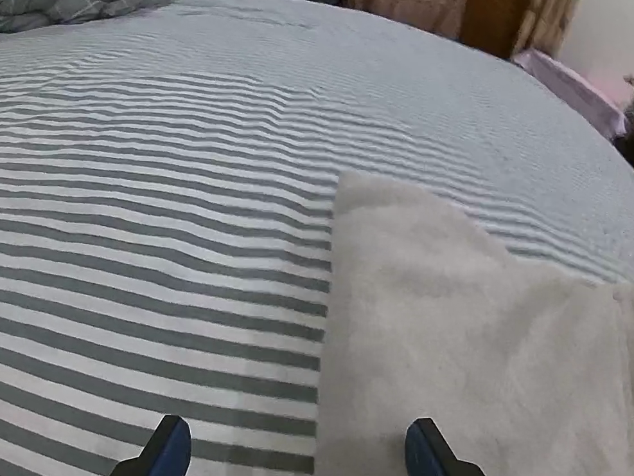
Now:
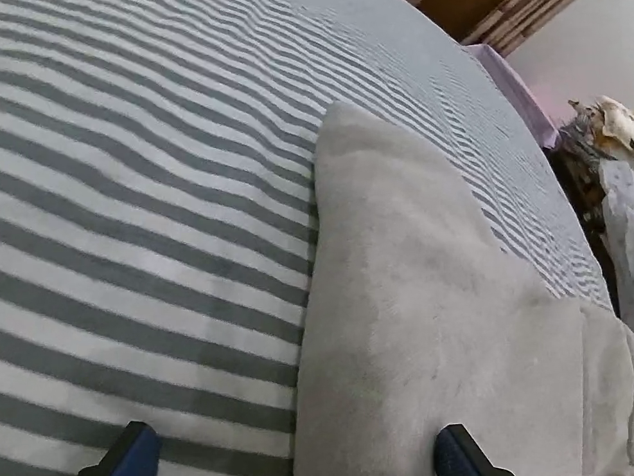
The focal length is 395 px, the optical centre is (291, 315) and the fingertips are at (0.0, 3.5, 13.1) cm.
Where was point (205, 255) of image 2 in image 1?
[244, 318]
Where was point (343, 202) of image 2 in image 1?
[344, 256]
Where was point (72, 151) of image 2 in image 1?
[142, 263]
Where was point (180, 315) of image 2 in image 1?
[225, 360]
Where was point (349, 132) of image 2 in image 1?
[348, 195]
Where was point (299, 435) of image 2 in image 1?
[318, 438]
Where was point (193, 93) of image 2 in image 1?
[228, 198]
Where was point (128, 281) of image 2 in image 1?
[190, 343]
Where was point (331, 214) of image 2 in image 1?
[338, 267]
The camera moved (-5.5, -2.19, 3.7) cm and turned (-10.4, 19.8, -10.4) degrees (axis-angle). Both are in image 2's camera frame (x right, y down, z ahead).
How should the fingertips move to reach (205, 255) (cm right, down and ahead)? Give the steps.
Match in image 1: (244, 318)
Lens distortion: small
With the camera's turn undone = (244, 318) rotated by (10.4, -19.8, 10.4) degrees = (99, 218)
Parallax in x = 99 - 205 = -106 px
Pixels from centre = 99 - 291 = -192 px
Depth = (focal length * move right - pixels from centre * move ahead) / parallax = (395 * (-5.5) - (-192) * 3.7) / (-106) = (-2172.5 - (-710.4)) / (-106) = -1462.1 / (-106) = 13.8 cm
Right of the camera = (x - centre x) * depth / focal length = (205 - 291) * 13.8 / 395 = -3.0 cm
Down from the camera = (y - centre y) * depth / focal length = (255 - 315) * 13.8 / 395 = -2.1 cm
Offset = (right, down, depth) - fingertips = (-3.0, -2.1, 13.8) - (0.0, 3.5, 13.1) = (-3.0, -5.6, 0.7) cm
Would the fingertips close on that exact spot? no
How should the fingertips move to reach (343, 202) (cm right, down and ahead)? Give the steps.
Match in image 1: (344, 256)
Lens distortion: small
With the camera's turn undone = (344, 256) rotated by (10.4, -19.8, 10.4) degrees = (223, 177)
Parallax in x = 223 - 343 = -120 px
Pixels from centre = 223 - 291 = -68 px
Depth = (focal length * move right - pixels from centre * move ahead) / parallax = (395 * (-5.5) - (-68) * 3.7) / (-120) = (-2172.5 - (-251.6)) / (-120) = -1920.9 / (-120) = 16.0 cm
Right of the camera ≈ 2.2 cm
Down from the camera ≈ -4.7 cm
Offset = (right, down, depth) - fingertips = (2.2, -4.7, 16.0) - (0.0, 3.5, 13.1) = (2.2, -8.2, 2.9) cm
Would the fingertips close on that exact spot? no
